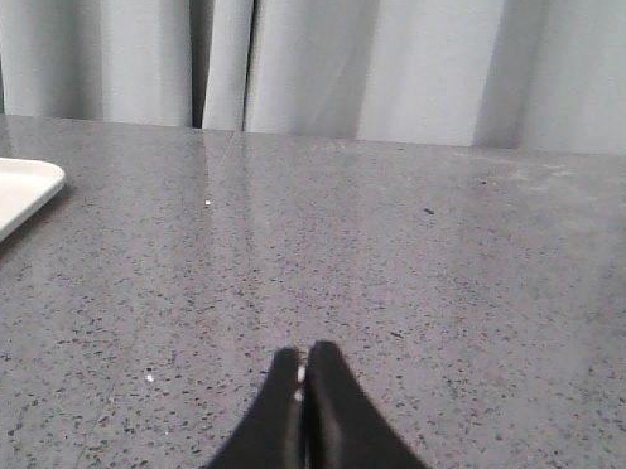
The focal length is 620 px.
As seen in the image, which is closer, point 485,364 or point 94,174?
point 485,364

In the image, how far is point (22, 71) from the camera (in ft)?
1.995

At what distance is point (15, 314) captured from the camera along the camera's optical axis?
29.8 centimetres

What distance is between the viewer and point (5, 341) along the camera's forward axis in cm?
27.8

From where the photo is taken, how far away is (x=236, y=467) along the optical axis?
0.075 metres

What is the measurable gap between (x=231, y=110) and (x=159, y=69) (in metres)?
0.079

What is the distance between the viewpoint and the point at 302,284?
1.142 ft

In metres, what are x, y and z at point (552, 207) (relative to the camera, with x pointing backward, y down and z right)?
(-0.490, -0.021, 0.186)

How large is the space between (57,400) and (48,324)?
57 millimetres

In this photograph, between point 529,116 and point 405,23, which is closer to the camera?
point 405,23

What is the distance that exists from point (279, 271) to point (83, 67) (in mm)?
410

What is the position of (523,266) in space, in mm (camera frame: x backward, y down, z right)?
(-389, 20, 130)

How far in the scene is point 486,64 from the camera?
604mm

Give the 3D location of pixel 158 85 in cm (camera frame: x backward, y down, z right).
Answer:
(-60.9, -14.8, -15.3)

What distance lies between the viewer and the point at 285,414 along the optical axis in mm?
88

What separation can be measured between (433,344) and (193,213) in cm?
20.0

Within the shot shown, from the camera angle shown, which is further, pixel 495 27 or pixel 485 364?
pixel 495 27

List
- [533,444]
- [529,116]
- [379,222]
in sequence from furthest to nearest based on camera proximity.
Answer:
[529,116]
[379,222]
[533,444]

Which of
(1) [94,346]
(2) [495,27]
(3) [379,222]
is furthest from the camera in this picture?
(2) [495,27]

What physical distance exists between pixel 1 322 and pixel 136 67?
1.246ft

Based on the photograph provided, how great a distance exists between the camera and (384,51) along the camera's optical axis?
64.5cm

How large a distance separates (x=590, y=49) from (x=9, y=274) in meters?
0.573

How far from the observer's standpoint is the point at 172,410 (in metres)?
0.246
